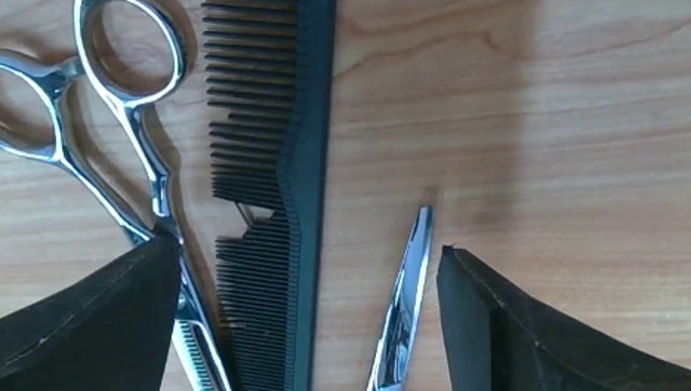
Looking through the camera, the point at (576, 292) is about 169 mm away.
The distance from the point at (518, 381) to the point at (576, 292) is 92 mm.
The point at (518, 381) is at a depth of 85 mm.
The depth offset of the point at (227, 255) relative to the point at (668, 79) is 33 mm.
The point at (503, 292) and the point at (227, 255) sit about 83 mm from each other.
